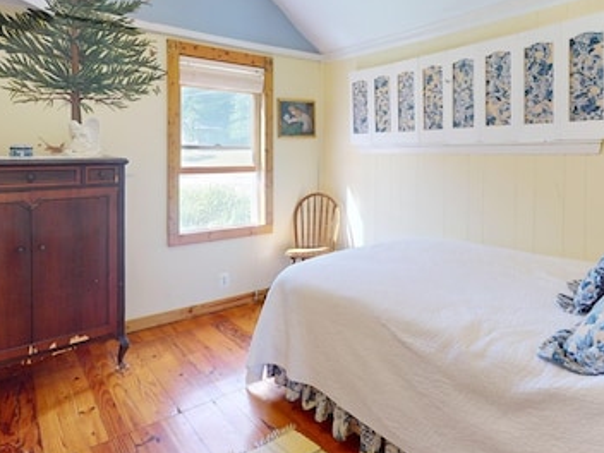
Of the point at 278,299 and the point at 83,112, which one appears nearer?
the point at 278,299

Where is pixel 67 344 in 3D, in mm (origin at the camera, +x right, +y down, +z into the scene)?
(-1269, 629, 2277)

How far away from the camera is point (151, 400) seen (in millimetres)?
2222

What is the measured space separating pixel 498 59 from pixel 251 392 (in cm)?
248

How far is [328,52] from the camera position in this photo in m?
3.88

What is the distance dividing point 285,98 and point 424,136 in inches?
50.9

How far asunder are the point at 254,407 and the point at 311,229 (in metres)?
2.03

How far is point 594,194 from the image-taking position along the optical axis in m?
2.46

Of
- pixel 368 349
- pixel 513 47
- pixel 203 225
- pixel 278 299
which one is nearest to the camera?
pixel 368 349

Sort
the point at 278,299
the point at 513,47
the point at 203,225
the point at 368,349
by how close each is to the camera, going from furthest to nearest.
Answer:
the point at 203,225
the point at 513,47
the point at 278,299
the point at 368,349

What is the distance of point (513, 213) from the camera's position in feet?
9.14

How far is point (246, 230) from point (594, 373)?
2.78m

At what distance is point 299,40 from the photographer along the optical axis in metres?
3.79

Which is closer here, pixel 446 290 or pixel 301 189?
pixel 446 290

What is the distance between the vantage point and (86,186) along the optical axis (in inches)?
89.1

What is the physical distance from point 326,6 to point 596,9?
1.79m

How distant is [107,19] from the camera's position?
8.92 ft

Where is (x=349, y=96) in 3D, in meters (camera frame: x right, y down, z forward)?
(0.41, -1.16, 3.79)

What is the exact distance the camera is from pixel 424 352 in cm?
154

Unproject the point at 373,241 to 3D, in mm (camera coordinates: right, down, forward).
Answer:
(593, 115, 3710)

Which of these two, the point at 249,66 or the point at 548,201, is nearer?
the point at 548,201

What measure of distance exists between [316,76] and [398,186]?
1372mm

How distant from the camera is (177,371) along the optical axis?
2.54 m
